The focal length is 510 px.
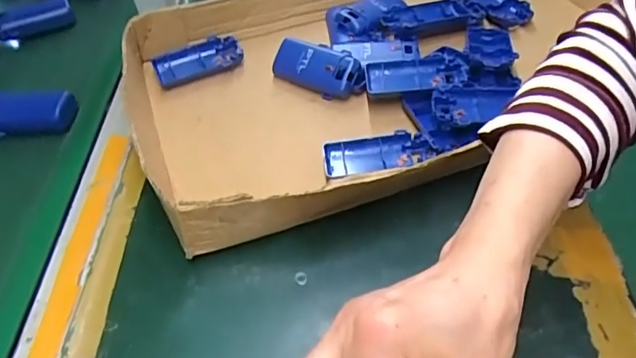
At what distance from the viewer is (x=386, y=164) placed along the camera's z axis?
447mm

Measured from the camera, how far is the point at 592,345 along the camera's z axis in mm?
340

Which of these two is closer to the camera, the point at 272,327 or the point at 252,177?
the point at 272,327

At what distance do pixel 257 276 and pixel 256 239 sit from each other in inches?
1.21

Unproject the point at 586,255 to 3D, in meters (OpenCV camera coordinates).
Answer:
(0.202, 0.057, 0.387)

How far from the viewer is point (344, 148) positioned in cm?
46.1

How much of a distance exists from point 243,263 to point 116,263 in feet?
0.338

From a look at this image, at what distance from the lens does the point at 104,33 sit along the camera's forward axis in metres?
0.711

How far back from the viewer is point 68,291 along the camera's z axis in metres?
0.389

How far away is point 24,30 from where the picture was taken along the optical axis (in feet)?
2.174

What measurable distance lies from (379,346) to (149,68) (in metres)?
0.450

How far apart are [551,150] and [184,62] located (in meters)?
0.422

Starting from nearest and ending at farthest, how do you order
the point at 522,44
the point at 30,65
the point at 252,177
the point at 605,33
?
the point at 605,33, the point at 252,177, the point at 522,44, the point at 30,65

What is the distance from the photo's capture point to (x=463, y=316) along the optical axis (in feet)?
0.700

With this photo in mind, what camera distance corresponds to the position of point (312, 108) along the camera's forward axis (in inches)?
20.55

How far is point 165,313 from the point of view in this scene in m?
0.375

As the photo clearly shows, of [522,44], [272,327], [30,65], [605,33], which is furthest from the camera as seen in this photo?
[30,65]

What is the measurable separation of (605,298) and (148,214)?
0.361 metres

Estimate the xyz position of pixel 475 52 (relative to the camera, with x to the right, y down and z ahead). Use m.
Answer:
(0.166, -0.133, 0.542)

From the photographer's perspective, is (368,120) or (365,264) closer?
(365,264)

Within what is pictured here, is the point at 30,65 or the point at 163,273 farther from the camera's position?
the point at 30,65

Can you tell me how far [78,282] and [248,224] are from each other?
140 mm

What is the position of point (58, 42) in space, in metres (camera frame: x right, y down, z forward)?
(-0.352, -0.185, 0.697)
